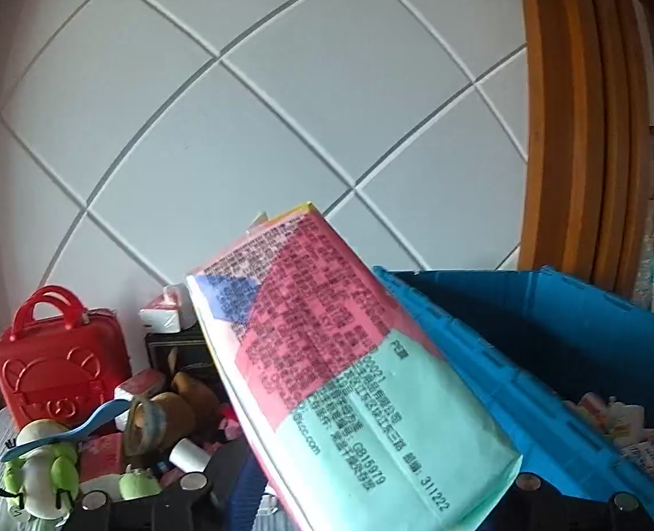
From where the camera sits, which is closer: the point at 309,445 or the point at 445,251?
the point at 309,445

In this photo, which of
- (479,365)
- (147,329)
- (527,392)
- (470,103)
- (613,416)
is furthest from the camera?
(470,103)

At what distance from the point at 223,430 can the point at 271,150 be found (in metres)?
0.536

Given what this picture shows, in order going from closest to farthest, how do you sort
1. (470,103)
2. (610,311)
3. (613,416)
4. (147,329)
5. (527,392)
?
1. (527,392)
2. (613,416)
3. (610,311)
4. (147,329)
5. (470,103)

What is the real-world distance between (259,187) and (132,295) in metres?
0.364

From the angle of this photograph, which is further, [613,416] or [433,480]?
[613,416]

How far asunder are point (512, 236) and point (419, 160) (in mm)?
334

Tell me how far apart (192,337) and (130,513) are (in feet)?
1.962

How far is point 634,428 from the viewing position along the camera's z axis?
29.2cm

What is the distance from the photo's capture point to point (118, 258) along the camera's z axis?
0.679 m

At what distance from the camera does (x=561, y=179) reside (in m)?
0.722

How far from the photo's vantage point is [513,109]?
2.550ft

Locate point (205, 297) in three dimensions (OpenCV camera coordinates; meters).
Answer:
(-0.030, 0.007, 0.085)

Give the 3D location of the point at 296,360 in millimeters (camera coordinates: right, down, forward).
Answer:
(-6, 19, 71)

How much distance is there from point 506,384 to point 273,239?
0.239 meters

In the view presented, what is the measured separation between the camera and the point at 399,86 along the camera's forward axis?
0.719 meters

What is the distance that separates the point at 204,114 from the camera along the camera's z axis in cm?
65.7

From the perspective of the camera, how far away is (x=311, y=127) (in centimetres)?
70.8

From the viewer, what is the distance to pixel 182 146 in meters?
0.663

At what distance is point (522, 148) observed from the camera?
2.646 feet

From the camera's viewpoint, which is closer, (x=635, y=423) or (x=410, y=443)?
(x=410, y=443)

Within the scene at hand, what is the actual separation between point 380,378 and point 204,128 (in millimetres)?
724

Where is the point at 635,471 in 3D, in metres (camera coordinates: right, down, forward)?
(0.177, 0.110, 0.117)
